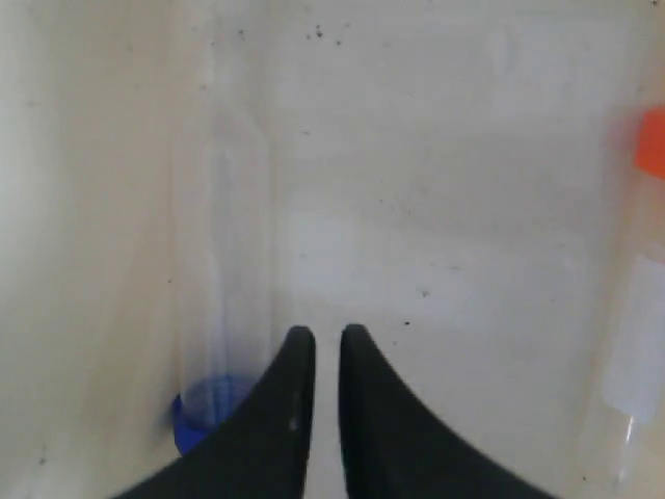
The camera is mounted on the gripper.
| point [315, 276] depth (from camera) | 16 cm |
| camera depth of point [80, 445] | 13 cm |
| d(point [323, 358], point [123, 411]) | 6 cm |
